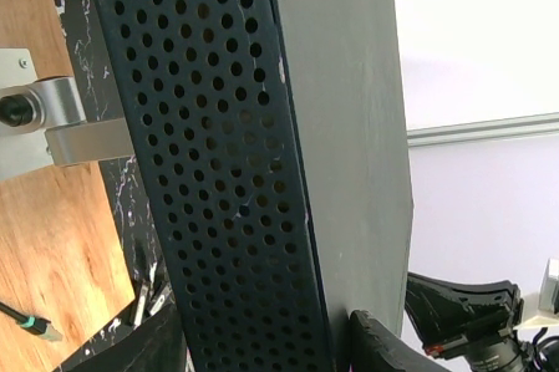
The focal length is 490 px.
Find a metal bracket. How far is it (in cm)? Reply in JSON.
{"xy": [20, 125], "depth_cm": 36.3}
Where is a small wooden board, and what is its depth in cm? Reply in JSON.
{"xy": [31, 238], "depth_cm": 41.6}
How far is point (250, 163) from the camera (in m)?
0.110
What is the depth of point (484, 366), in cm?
49.8
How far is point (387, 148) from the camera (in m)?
0.297
